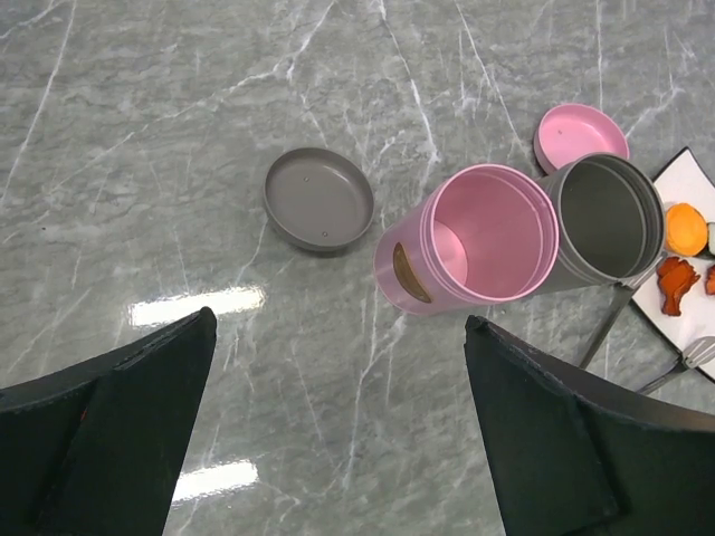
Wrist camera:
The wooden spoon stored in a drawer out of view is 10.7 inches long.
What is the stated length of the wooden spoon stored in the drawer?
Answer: 10.7 inches
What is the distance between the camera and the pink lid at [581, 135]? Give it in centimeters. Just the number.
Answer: 53.9
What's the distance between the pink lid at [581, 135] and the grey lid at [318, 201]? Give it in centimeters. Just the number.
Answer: 34.5
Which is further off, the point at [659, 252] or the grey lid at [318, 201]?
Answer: grey lid at [318, 201]
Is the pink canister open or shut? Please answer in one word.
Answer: Open
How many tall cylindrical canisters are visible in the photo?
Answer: Two canisters
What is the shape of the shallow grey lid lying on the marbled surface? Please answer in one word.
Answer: Round
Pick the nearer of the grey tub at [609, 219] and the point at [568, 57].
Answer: grey tub at [609, 219]
